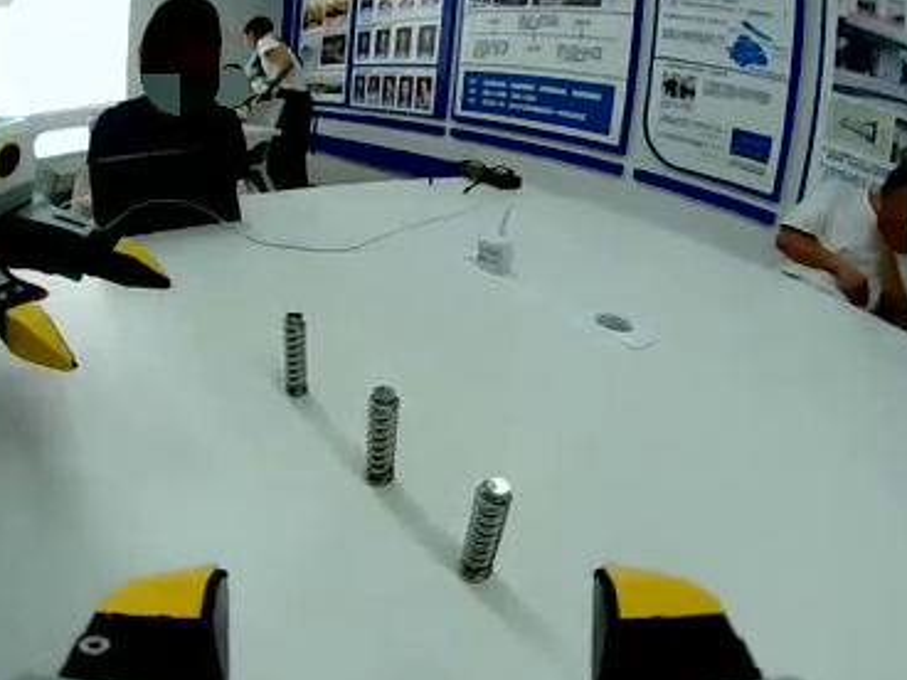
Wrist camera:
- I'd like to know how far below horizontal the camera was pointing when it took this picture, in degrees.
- approximately 27 deg
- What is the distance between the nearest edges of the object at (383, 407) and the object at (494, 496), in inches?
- approximately 2.7 in
